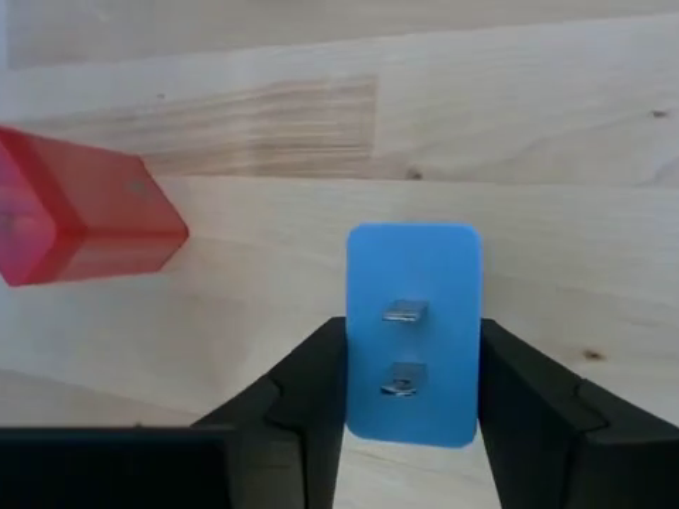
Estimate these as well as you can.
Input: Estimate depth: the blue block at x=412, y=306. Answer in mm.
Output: Roughly 91 mm from the viewpoint.
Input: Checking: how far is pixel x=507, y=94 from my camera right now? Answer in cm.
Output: The camera is 13.6 cm from pixel x=507, y=94.
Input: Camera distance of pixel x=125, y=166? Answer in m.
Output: 0.180 m, roughly.
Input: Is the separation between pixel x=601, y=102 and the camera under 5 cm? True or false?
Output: false
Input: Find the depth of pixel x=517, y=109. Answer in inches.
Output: Roughly 5.3 in.
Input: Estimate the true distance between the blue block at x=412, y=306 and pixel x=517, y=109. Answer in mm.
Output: 80 mm
